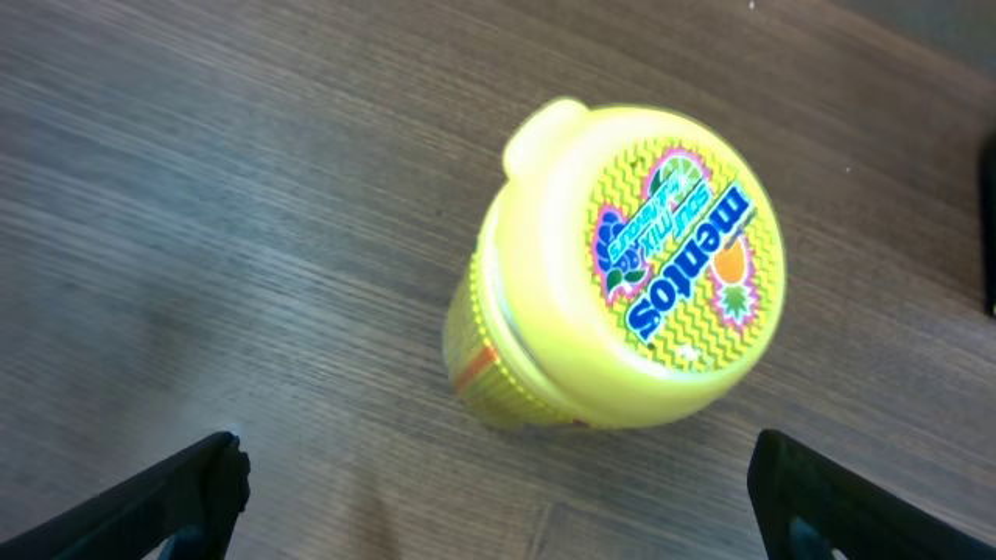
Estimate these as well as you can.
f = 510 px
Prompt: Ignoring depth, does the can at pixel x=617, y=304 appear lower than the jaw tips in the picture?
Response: No.

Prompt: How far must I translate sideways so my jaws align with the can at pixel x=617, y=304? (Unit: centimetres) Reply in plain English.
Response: Should be 1.8 cm right.

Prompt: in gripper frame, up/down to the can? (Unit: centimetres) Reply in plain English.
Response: I'd say 3.7 cm up.

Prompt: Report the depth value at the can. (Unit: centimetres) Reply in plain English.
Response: Depth: 7.4 cm.

